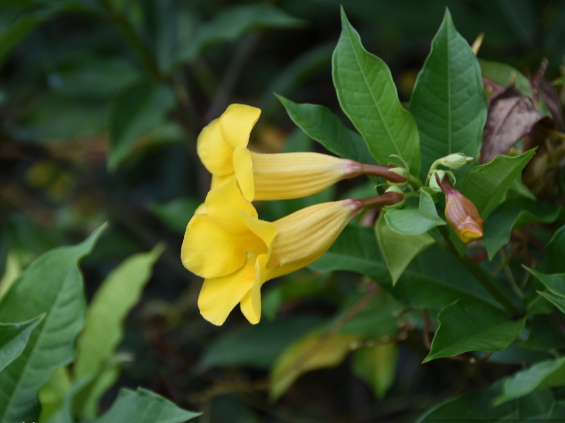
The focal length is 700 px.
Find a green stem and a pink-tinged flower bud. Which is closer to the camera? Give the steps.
Green stem: pixel (483, 277), depth ≈ 27.5 cm
Pink-tinged flower bud: pixel (462, 214), depth ≈ 23.4 cm
Depths: 23.4 < 27.5
Closer: pink-tinged flower bud
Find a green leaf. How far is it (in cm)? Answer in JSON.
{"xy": [45, 341], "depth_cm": 31.3}
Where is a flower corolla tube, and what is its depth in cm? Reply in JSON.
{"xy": [270, 167], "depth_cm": 26.1}
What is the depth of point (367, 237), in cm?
30.2
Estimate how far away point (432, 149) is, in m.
0.274
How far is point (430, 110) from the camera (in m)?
0.273
